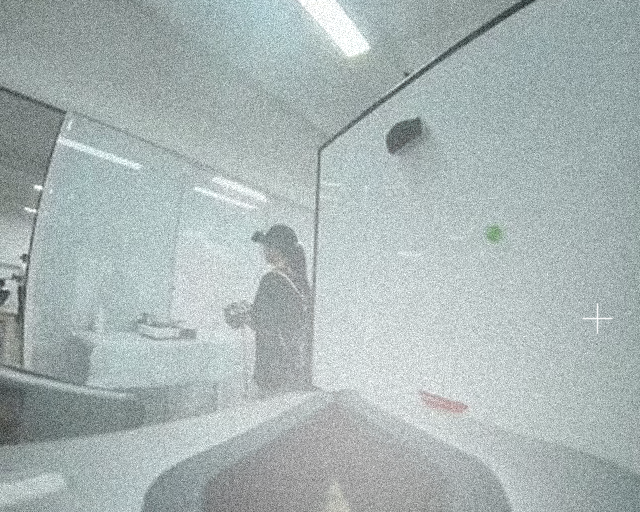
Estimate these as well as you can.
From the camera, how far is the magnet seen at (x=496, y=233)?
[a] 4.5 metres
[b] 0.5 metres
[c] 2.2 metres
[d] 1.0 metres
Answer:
[b]
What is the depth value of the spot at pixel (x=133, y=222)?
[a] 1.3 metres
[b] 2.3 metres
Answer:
[b]
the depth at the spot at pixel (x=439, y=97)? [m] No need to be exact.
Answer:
0.6 metres.
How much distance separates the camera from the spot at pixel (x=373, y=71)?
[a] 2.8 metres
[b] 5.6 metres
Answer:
[a]
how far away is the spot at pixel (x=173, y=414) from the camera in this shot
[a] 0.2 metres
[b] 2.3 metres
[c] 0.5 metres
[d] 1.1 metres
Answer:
[b]
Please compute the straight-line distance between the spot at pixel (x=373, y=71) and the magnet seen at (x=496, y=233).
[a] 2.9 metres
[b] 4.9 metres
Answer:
[a]
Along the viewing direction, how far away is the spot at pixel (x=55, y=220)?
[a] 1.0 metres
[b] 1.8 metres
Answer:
[b]
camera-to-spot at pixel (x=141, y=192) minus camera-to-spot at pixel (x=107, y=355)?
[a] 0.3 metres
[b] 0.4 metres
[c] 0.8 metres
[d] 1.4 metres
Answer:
[c]
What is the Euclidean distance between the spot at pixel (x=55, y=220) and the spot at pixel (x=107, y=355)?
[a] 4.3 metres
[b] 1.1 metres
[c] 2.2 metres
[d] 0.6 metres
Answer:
[b]
